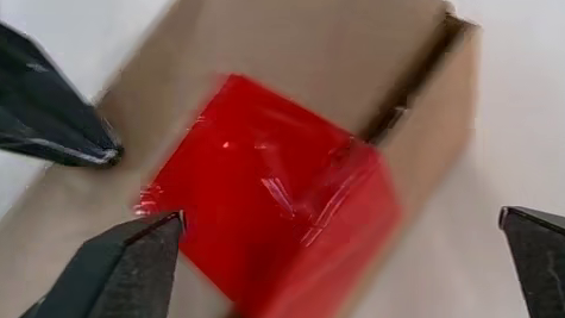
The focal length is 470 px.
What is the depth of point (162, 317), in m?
0.09
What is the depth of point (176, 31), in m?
0.15
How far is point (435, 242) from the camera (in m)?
0.15
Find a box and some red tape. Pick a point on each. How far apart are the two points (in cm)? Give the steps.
Box: pixel (374, 55), depth ≈ 11.9 cm
Red tape: pixel (287, 200), depth ≈ 10.6 cm
Gap in the image plane ≈ 4.2 cm
Depth gap = 11.9 − 10.6 = 1.3 cm
Total distance = √(gap in the image plane² + depth gap²) = √(4.2² + 1.3²) = 4.4 cm
